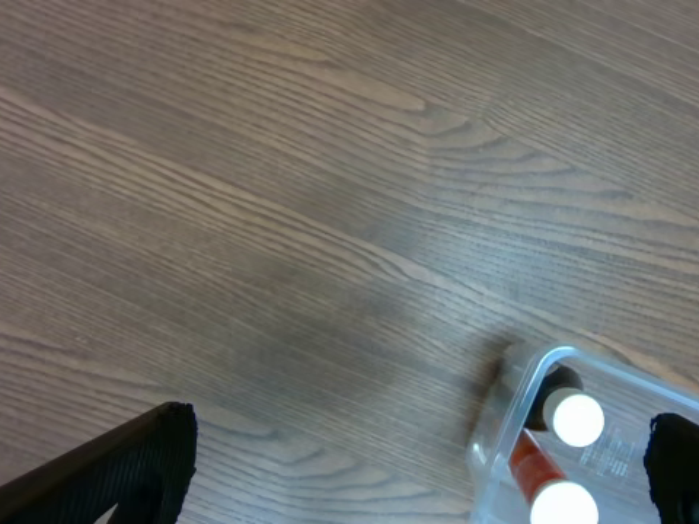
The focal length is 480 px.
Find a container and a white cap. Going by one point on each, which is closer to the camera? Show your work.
Container: pixel (603, 466), depth: about 38.0 cm
White cap: pixel (574, 417), depth: about 26.3 cm
Compare the depths: 26.3 < 38.0
Answer: white cap
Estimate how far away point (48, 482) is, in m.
0.062
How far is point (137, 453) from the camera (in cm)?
7.7
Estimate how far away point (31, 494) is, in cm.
5.9
